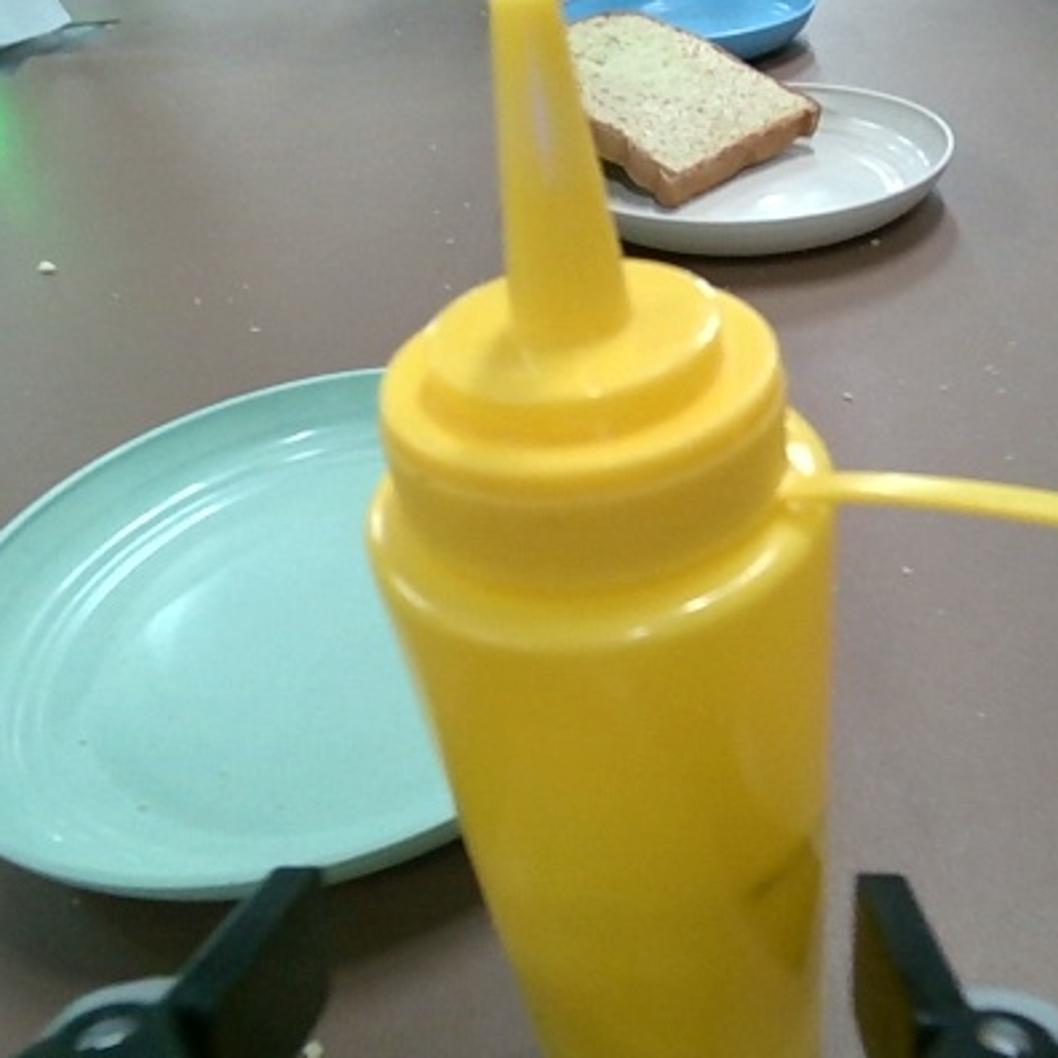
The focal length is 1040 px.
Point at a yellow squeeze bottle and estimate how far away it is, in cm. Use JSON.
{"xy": [602, 575], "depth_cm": 8.9}
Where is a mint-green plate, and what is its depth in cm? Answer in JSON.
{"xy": [164, 703], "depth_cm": 25.5}
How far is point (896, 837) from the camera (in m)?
0.225
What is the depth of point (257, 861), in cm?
20.4
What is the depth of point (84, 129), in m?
0.700
